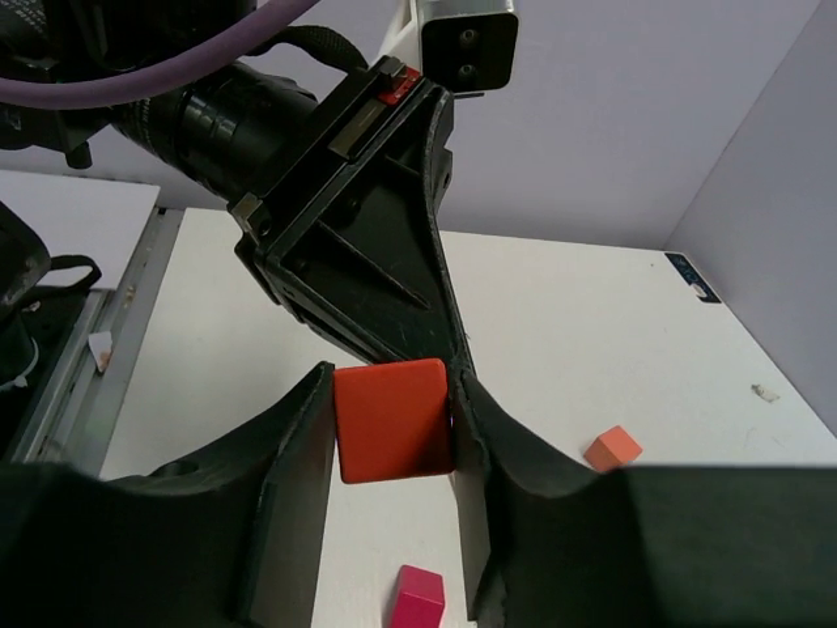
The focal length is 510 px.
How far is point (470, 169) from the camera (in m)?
0.668
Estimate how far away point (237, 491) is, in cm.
6.4
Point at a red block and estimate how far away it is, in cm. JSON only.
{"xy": [420, 594], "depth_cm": 31.7}
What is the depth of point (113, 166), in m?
0.595
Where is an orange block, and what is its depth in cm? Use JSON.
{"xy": [390, 406], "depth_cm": 12.8}
